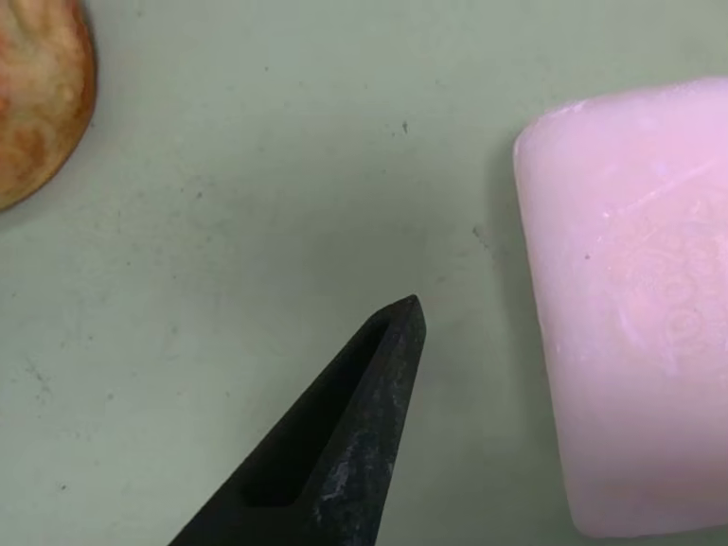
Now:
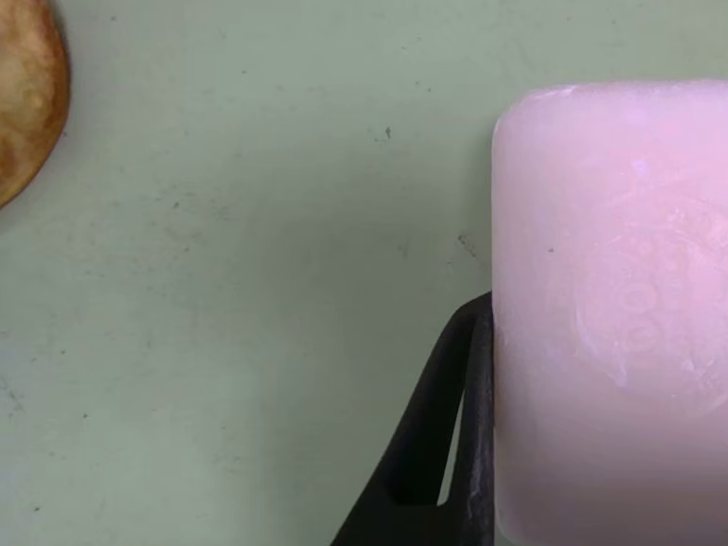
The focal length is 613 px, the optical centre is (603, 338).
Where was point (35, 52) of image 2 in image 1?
[66, 46]
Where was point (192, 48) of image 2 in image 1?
[216, 45]
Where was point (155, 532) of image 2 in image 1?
[178, 510]
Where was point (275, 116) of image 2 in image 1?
[295, 111]
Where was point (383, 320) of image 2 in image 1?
hidden
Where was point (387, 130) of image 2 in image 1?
[405, 125]
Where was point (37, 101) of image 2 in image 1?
[68, 94]
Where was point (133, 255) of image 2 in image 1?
[158, 244]
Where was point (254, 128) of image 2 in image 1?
[275, 122]
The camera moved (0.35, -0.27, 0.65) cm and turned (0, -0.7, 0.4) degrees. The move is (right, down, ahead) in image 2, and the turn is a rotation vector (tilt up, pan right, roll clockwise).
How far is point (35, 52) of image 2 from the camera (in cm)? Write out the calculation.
In image 1: (66, 46)
Lens distortion: too large to triangulate
Depth ≈ 13.4 cm
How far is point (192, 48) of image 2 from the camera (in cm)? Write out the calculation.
In image 1: (216, 45)
Lens distortion: small
With the camera's turn undone = (216, 45) rotated by (0, 0.7, -0.4) degrees = (224, 50)
Parallax in x = 224 - 192 = 32 px
Pixels from centre = 224 - 603 = -379 px
Depth = (focal length × move right - pixels from centre × move ahead) / parallax = (613 × 0.35 - (-379) × 0.65) / 32 = (214.55 - (-246.35)) / 32 = 460.9 / 32 = 14.4 cm
